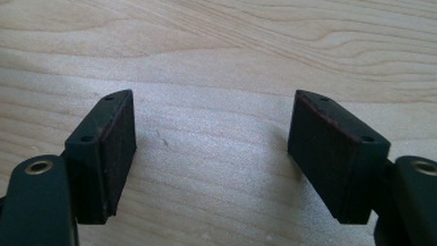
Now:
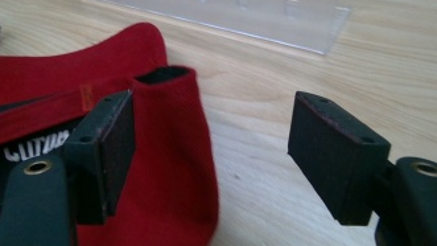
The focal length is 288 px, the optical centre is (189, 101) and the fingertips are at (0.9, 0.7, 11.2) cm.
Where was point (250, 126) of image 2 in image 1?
[61, 67]
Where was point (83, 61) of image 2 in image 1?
out of view
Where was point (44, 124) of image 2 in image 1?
out of view
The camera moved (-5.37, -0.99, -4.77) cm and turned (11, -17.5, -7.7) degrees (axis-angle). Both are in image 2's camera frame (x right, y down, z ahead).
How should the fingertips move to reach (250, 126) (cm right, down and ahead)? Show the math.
In image 1: (61, 67)
Lens distortion: small
Corrected for the turn = (61, 67) rotated by (-11, 17.5, 7.7) degrees = (158, 113)
Shift in x = 158 - 250 = -92 px
Pixels from centre = 158 - 189 = -31 px
Depth = (focal length * move right - pixels from centre * move ahead) / shift = (288 * (-5.37) - (-31) * (-4.77)) / (-92) = (-1546.56 - 147.87) / (-92) = -1694.43 / (-92) = 18.4 cm
Right of the camera = (x - centre x) * depth / focal length = (250 - 189) * 18.4 / 288 = 3.9 cm
Down from the camera = (y - centre y) * depth / focal length = (126 - 101) * 18.4 / 288 = 1.6 cm
From the fingertips = (right, down, depth) - fingertips = (3.9, 1.6, 18.4) - (0.9, 0.7, 11.2) = (3.0, 0.9, 7.2) cm
Between the fingers? no
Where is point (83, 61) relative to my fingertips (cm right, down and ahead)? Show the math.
In image 1: out of view, so can't triangulate
Estimated depth ≈ 24.2 cm
Right of the camera = (x - centre x) * depth / focal length = (83 - 189) * 24.2 / 288 = -8.9 cm
Down from the camera = (y - centre y) * depth / focal length = (61 - 101) * 24.2 / 288 = -3.4 cm
From the fingertips = (right, down, depth) - fingertips = (-8.9, -3.4, 24.2) - (0.9, 0.7, 11.2) = (-9.8, -4.1, 13.0) cm
Between the fingers? no
